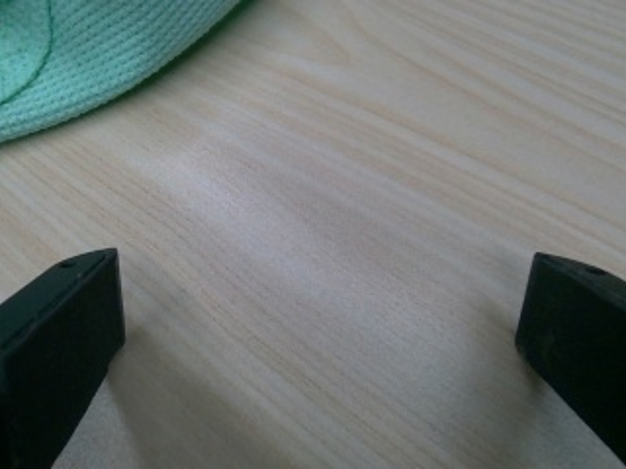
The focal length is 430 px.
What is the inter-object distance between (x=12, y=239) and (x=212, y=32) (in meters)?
0.09

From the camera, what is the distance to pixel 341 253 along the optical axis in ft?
0.36

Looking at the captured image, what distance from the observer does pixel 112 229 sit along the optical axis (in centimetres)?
10.7

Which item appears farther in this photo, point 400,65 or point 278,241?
point 400,65

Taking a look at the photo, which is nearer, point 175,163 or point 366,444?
point 366,444

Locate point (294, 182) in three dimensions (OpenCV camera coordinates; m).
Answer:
(-0.005, -0.014, 0.118)

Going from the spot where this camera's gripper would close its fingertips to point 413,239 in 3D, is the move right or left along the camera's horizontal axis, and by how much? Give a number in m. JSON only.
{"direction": "right", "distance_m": 0.027}

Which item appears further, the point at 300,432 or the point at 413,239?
the point at 413,239

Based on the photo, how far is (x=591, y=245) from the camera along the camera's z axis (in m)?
0.12

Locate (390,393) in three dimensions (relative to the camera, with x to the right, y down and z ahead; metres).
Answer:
(0.017, 0.035, 0.095)

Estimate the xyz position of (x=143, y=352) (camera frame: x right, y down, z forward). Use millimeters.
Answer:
(-39, 27, 94)

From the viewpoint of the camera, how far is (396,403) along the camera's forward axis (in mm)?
94

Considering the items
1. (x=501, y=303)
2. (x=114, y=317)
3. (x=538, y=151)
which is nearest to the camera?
(x=114, y=317)

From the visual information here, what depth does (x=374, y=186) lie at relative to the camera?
11.9cm

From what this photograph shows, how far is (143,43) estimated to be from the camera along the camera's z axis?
12.4 centimetres

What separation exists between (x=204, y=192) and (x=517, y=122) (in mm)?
96

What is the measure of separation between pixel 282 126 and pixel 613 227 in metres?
0.09

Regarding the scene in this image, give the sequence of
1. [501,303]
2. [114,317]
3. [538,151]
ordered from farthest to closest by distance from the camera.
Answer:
[538,151] > [501,303] > [114,317]

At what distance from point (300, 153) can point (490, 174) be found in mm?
54

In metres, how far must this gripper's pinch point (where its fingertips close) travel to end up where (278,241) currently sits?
0.01

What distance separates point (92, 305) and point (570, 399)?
8.2 centimetres

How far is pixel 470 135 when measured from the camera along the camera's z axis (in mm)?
131

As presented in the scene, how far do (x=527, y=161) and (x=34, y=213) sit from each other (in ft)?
0.45

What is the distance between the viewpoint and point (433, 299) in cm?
10.6

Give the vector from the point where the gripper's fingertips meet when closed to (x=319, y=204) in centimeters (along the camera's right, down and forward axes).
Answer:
(0.2, -1.5, 0.3)

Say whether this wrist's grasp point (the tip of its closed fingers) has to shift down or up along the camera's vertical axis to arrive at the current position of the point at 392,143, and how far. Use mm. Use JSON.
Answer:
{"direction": "up", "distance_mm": 33}

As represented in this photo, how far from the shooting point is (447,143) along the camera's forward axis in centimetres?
12.9
